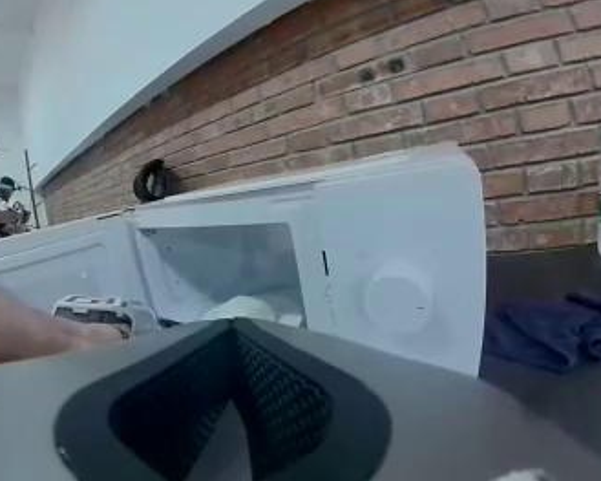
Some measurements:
[request] How far does the point at <234, 138> lie from the point of view of this shot? A rough figure will do. Spell it out.
[reply] eighty-five centimetres
[request] How far does the microwave at pixel <400, 255> lie from the point of view of this shot? A rough figure will do. Spell it out.
[reply] seventeen centimetres
[request] How far does the point at <31, 22> lie from the point of view of this shot? A rough figure will do. Spell it out.
[reply] one hundred forty-three centimetres
[request] How far does the point at <106, 70> lie from the point of view of this shot? A rough figure will do. Spell it out.
[reply] ninety-four centimetres
[request] How far does the point at <53, 77> lie from the point of view of this shot? A rough figure will do. Spell it out.
[reply] one hundred thirty-two centimetres
[request] How far does the point at <194, 172> lie from the point of view of this shot? A rough figure will do. Spell it out.
[reply] ninety-nine centimetres
[request] If you stretched a string from the microwave at pixel <400, 255> straight to the point at <234, 138>, how long would it be? A rough figure will do. Spell it out.
[reply] eighty-one centimetres
